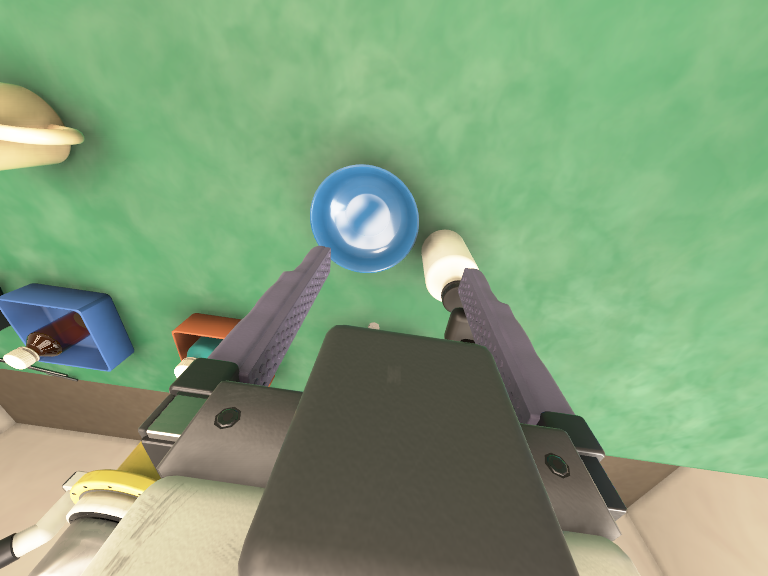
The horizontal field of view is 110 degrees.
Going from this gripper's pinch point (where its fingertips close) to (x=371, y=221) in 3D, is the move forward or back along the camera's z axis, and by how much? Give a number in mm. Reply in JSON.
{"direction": "forward", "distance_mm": 96}

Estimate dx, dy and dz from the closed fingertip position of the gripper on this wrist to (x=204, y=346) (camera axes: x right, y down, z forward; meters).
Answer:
(-0.220, 0.081, 0.153)

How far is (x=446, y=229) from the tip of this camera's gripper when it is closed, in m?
0.125

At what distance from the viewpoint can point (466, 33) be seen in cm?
19.8

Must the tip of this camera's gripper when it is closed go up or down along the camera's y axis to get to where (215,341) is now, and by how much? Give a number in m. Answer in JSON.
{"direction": "down", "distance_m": 0.077}

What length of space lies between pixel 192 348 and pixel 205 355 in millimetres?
19

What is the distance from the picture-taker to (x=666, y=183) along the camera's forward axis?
0.779ft

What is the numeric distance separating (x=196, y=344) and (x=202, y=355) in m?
0.018

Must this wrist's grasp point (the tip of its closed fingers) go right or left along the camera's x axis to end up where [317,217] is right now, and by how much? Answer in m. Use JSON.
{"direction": "left", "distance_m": 0.067}

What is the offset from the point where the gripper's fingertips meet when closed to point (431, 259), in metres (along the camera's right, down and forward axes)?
(0.032, -0.012, 0.057)

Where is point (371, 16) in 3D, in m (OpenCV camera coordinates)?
(-0.009, -0.197, 0.197)

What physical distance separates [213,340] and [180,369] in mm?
44

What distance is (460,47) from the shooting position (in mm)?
202

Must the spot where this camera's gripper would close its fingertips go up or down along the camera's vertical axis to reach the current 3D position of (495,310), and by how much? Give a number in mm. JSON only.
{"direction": "down", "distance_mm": 22}

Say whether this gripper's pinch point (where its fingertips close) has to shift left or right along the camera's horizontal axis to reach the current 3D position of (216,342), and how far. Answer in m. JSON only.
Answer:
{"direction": "left", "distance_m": 0.213}

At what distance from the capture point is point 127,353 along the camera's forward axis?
0.374 meters

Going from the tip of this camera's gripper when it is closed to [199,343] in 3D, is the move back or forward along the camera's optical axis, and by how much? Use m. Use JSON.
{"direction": "forward", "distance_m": 0.156}

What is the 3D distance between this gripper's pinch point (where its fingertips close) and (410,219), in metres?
0.095

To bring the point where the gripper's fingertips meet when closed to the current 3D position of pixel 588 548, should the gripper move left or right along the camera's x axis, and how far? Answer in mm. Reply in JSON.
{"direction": "right", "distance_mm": 25}

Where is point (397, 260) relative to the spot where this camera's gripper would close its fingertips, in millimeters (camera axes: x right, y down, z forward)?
(5, -14, 85)
